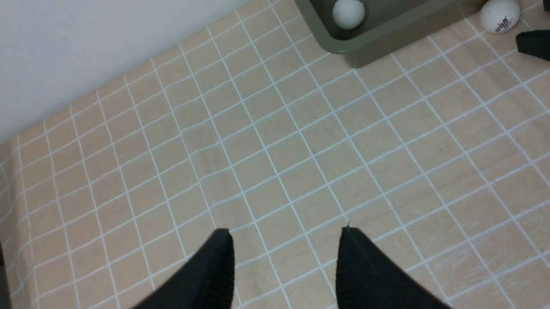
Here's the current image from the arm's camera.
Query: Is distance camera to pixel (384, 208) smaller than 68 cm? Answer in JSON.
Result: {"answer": true}
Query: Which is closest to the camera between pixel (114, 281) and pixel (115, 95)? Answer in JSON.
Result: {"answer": "pixel (114, 281)"}
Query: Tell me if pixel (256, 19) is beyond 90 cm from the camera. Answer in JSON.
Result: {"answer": false}
